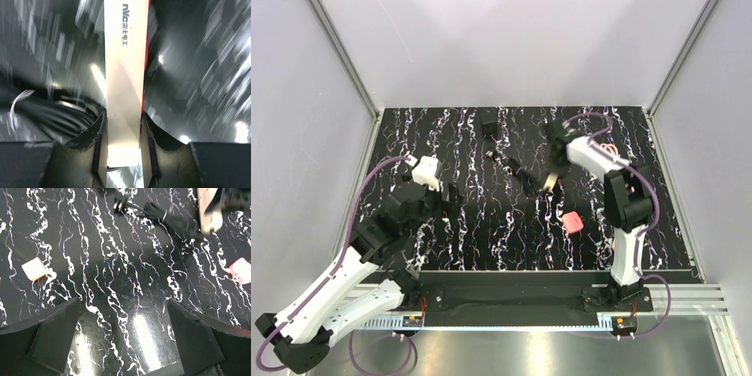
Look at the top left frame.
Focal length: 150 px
Give me the fingertip distance to the cream plastic power strip seen at (123, 70). (Unit: centimetres) Number only.
5.5
